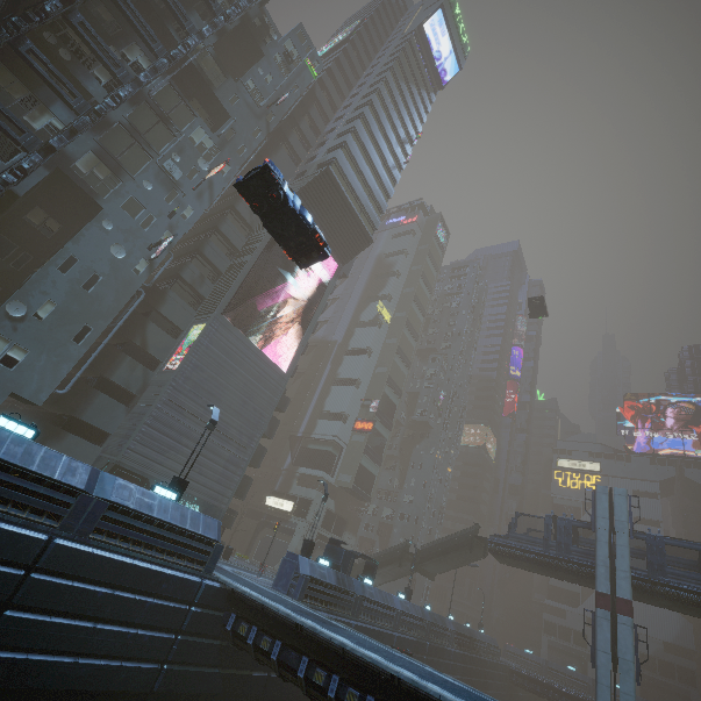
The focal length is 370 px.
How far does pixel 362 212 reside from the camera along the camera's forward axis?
40528mm

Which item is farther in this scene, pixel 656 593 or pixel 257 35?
pixel 257 35

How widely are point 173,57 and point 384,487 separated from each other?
2493 inches

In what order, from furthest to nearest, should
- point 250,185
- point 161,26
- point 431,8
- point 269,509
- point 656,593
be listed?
point 431,8 → point 269,509 → point 161,26 → point 656,593 → point 250,185

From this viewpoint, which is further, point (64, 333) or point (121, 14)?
point (121, 14)

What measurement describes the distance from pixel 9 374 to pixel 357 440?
1612 inches

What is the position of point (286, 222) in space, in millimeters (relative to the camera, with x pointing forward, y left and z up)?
(14778, 2531, 5031)

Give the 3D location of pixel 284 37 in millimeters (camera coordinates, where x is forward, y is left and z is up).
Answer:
(38607, 6782, 31867)

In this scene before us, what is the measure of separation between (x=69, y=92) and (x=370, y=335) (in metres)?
46.7

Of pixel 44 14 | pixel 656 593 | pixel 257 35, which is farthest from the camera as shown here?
pixel 257 35

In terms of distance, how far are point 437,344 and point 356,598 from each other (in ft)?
203

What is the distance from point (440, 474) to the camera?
6866 centimetres

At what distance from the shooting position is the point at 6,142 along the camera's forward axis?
20547mm

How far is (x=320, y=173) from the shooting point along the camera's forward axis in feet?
118

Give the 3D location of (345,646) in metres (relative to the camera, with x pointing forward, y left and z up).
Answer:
(11.54, 0.15, -9.36)

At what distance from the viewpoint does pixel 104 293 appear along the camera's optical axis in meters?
23.8

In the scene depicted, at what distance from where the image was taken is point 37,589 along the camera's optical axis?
1058 cm

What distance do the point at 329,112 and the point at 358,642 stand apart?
5202 centimetres

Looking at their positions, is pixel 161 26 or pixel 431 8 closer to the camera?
pixel 161 26

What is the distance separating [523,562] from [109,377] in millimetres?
36257

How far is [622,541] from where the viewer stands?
28.2m

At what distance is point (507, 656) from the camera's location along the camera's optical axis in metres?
58.2

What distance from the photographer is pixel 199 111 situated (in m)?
32.0
